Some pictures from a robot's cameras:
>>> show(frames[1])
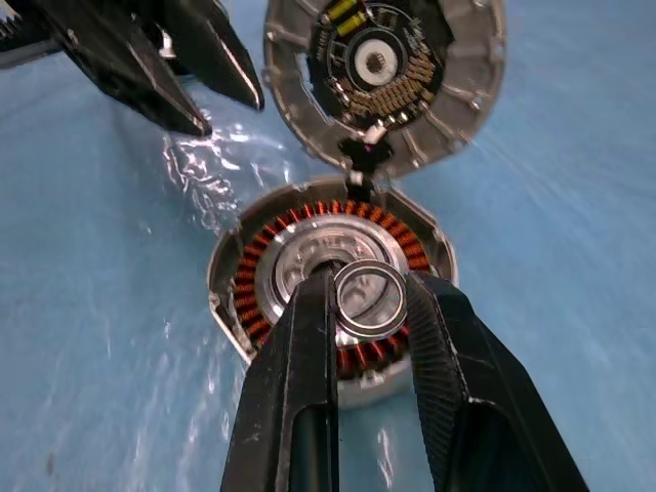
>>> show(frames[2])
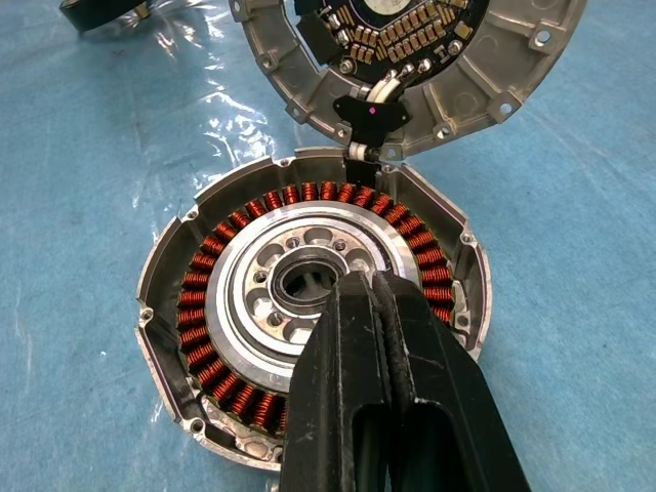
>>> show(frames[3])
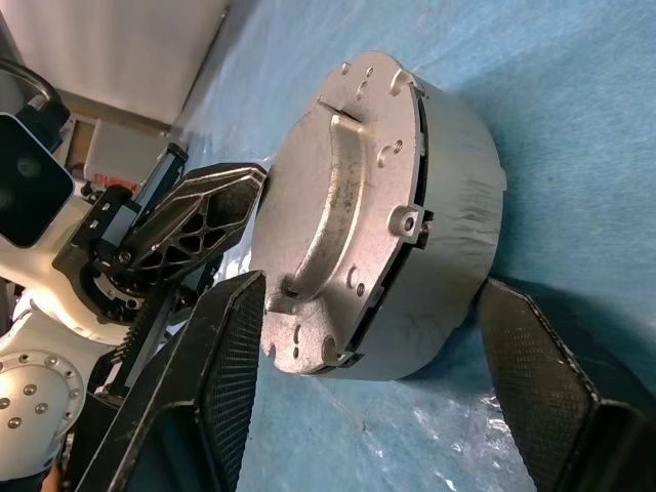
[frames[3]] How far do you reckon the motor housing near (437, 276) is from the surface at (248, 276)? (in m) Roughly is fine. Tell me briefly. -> Around 0.04 m.
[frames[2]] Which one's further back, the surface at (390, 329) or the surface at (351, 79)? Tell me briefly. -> Probably the surface at (351, 79).
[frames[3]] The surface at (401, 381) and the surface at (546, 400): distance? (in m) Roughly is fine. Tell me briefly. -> 0.06 m or so.
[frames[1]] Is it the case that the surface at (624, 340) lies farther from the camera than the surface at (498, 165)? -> No
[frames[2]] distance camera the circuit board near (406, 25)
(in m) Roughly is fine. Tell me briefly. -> Approximately 0.11 m.
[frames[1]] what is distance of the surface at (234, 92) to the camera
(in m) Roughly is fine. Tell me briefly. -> 0.14 m, roughly.
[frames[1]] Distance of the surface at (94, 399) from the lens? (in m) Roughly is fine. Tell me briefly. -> Depth: 0.15 m.
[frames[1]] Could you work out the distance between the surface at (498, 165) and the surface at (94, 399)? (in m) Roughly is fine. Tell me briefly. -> Estimated: 0.20 m.
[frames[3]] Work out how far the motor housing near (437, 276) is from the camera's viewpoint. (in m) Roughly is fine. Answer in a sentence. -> It's about 0.09 m away.
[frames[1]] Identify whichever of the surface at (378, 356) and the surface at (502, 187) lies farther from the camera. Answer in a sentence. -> The surface at (502, 187) is more distant.
